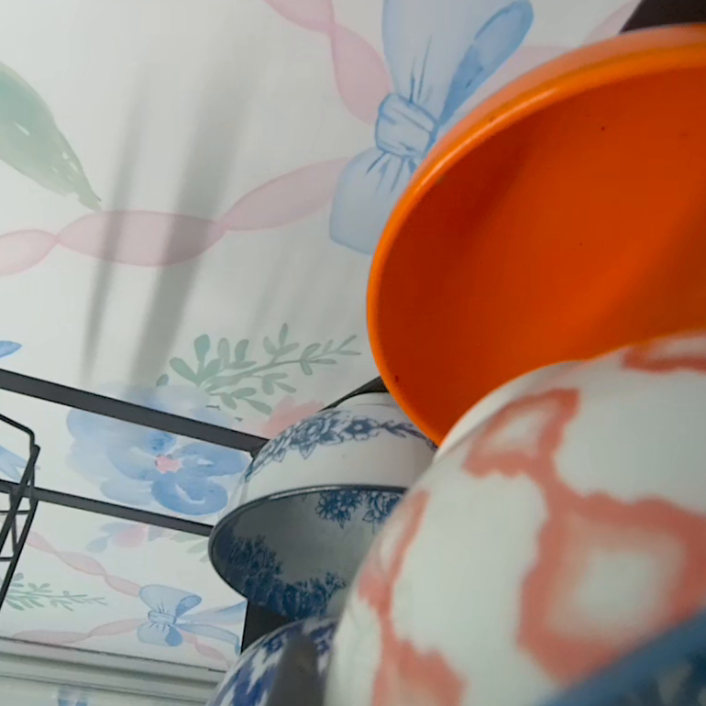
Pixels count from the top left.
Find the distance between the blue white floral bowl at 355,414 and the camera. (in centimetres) 19.7 centimeters.
